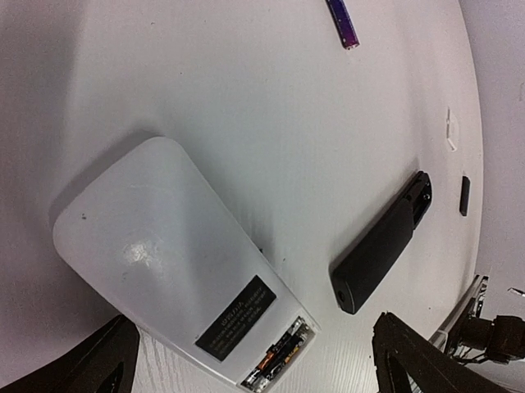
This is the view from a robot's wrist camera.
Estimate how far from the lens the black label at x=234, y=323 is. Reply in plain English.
It's 0.103 m away.
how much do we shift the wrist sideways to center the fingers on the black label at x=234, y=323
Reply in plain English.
My estimate is 0.008 m left.
